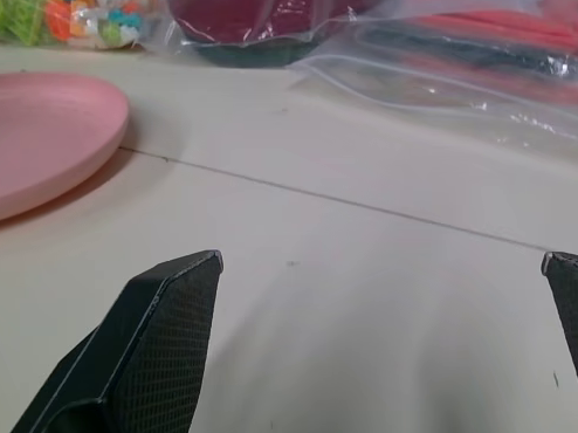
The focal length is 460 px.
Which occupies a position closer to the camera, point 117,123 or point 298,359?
point 298,359

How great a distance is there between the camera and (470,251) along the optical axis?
24.2 centimetres

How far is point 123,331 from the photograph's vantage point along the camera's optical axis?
0.066 meters

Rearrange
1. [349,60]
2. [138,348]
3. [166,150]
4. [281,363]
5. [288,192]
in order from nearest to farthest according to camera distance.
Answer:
[138,348] < [281,363] < [288,192] < [166,150] < [349,60]

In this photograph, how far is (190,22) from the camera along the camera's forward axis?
450 mm

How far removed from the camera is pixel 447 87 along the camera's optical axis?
0.364m

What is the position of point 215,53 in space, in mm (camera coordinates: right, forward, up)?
(-75, 494, 170)

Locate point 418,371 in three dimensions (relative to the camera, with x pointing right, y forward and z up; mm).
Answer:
(51, 177, -61)

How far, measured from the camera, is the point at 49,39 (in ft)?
1.751

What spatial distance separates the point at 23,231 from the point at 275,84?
0.265 m

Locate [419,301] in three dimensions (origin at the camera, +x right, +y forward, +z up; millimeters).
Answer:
(61, 210, -39)

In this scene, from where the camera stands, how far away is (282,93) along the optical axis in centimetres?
43.4

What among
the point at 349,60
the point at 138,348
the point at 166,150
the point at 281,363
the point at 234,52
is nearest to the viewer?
the point at 138,348

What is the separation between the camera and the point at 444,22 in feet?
1.272

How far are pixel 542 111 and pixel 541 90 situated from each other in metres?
0.024

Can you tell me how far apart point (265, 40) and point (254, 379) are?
35.0 centimetres

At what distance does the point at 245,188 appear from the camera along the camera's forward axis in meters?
0.300

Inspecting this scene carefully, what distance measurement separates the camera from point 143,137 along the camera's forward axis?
359 mm

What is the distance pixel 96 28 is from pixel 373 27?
29.2 centimetres

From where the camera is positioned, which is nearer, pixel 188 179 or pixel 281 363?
pixel 281 363

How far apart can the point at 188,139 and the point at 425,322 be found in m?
0.233

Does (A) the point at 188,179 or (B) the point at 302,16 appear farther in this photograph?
(B) the point at 302,16

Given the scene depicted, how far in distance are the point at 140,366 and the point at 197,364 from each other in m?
0.024
